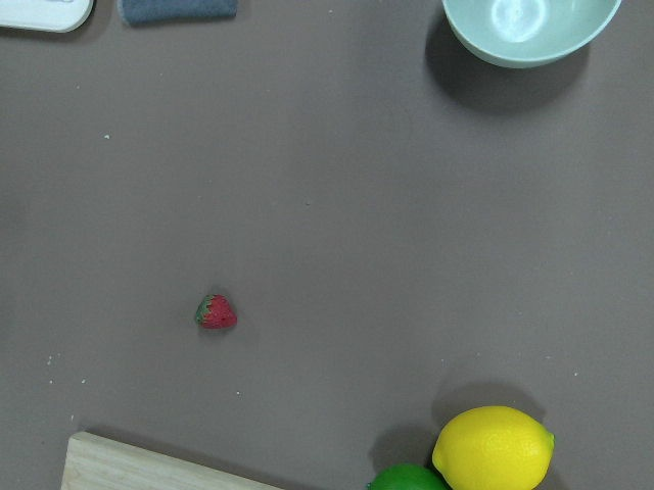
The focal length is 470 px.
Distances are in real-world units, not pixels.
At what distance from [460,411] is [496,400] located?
31 mm

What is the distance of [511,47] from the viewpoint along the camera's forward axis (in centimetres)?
40.1

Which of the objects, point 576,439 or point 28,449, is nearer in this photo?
point 576,439

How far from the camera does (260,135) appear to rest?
452mm

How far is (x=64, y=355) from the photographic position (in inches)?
18.95

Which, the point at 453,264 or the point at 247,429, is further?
the point at 247,429

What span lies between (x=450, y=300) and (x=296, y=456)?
7.82 inches

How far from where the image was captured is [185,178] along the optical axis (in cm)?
46.4

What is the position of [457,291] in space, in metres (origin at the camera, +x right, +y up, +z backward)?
(0.112, -0.042, -0.410)

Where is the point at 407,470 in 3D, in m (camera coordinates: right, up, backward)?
(0.064, -0.183, -0.382)

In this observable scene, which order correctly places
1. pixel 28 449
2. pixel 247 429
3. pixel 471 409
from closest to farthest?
1. pixel 471 409
2. pixel 247 429
3. pixel 28 449

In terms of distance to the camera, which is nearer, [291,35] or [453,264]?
[453,264]

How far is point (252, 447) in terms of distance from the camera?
43.9 centimetres

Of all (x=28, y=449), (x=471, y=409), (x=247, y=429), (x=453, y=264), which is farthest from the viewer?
(x=28, y=449)

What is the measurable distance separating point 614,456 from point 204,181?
0.430m

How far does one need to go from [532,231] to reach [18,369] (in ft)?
1.719

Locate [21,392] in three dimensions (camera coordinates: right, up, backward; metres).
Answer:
(-0.318, -0.155, -0.489)

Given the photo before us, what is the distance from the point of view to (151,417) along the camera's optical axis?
0.460 meters

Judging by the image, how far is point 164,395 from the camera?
1.503 ft

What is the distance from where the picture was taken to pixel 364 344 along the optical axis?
0.423 meters

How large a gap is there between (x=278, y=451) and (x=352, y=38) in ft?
1.273

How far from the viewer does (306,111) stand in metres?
0.444

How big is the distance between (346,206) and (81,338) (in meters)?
0.301
